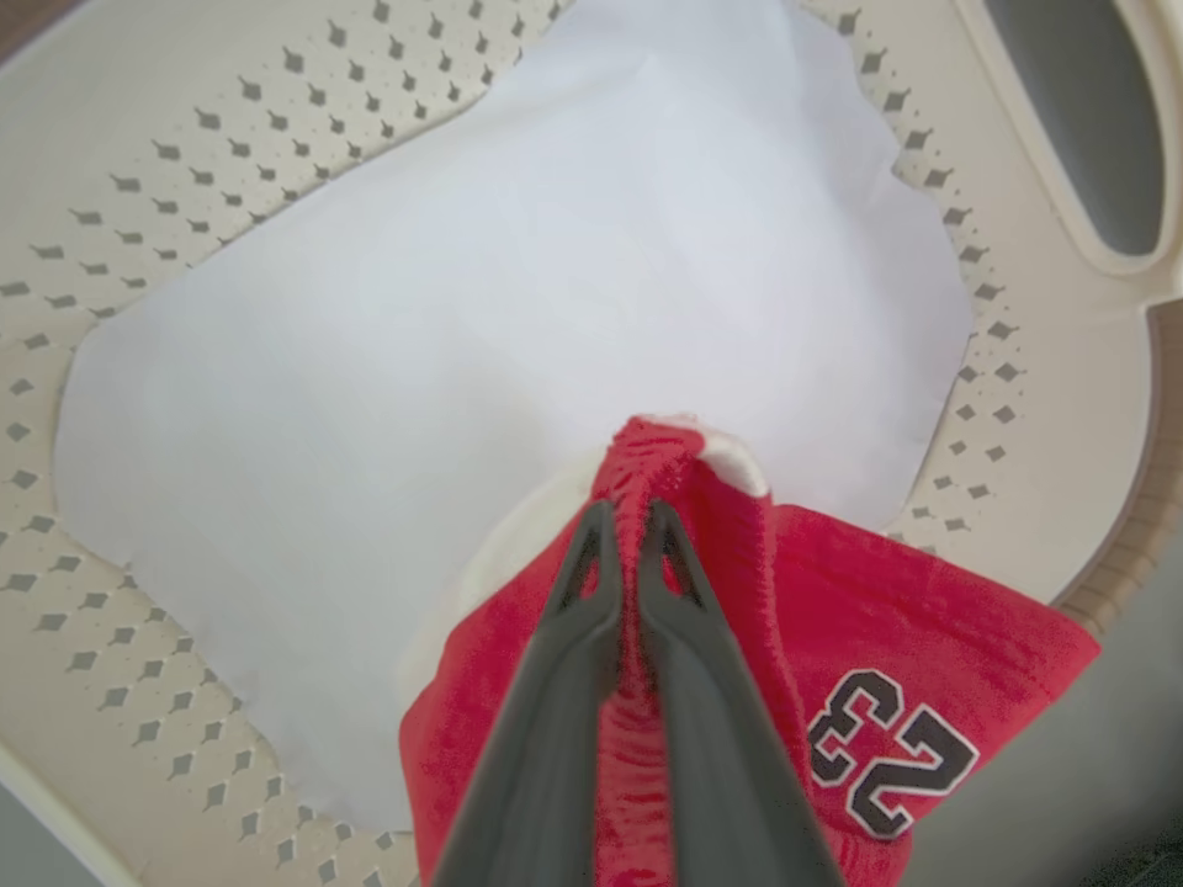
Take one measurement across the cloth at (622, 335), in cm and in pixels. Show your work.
Real span ≈ 27.4 cm
Edge pixels: (188, 630), (897, 149)
Span in pixels = √((897 - 188)² + (630 - 149)²) = 857 px
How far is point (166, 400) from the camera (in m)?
0.189
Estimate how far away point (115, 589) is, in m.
0.172
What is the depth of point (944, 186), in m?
0.176
